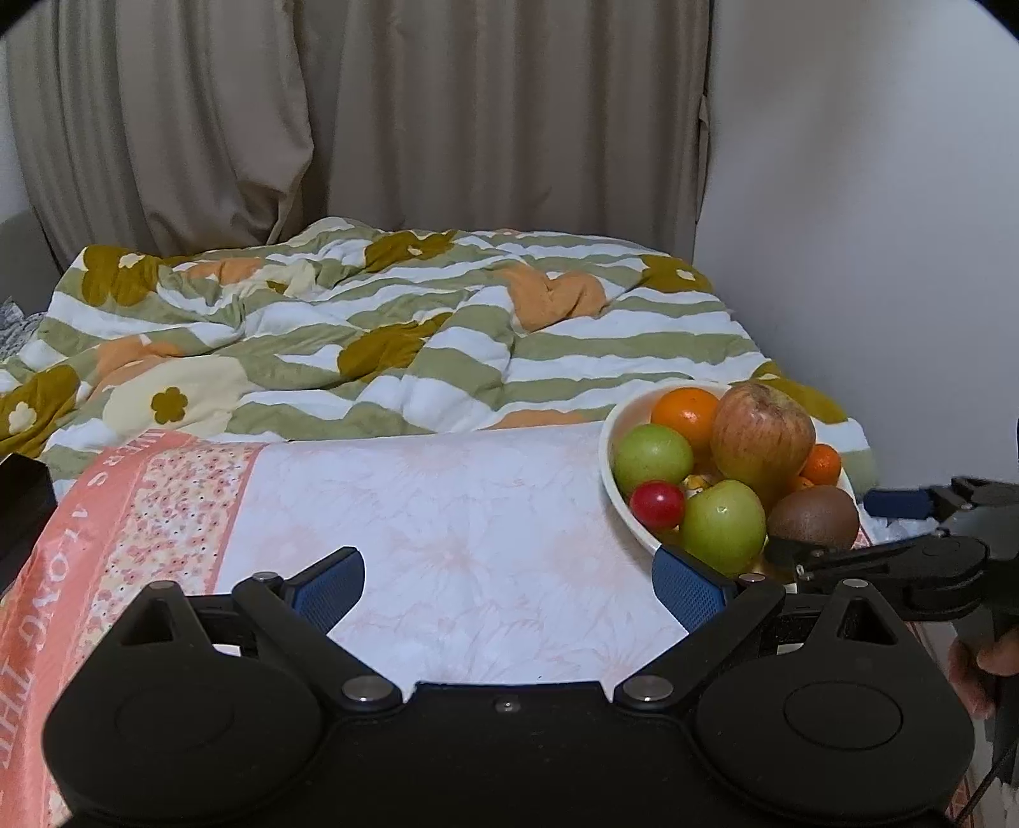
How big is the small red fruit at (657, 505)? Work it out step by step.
Physical span ≈ 2.8 cm
Endpoints: (657, 481), (657, 529)
Apparent span = 529 − 481 = 48 px
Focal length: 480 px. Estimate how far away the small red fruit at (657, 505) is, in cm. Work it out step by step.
Distance = focal length × physical span ÷ apparent span = 480 × 2.8 ÷ 48 = 28.0 cm
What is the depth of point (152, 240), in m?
1.03
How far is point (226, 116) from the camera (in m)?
0.84
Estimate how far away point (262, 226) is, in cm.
113.6
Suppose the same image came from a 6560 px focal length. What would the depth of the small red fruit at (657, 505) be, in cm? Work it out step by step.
Distance = focal length × physical span ÷ apparent span = 6560 × 2.8 ÷ 48 = 382.7 cm
